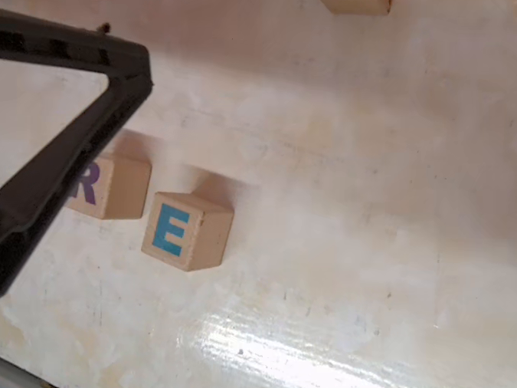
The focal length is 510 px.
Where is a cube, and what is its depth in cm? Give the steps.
Pixel: (185, 237)
Opposite edges: (149, 222), (226, 242)
Size in the image = √((226 − 149)² + (242 − 222)²) = 80 px
Real size ≈ 3.8 cm
Depth = focal length × real size / size in the image = 510 × 3.8 / 80 = 24.2 cm
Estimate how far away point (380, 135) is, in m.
0.240
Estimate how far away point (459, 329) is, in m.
0.227
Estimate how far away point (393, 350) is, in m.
0.237
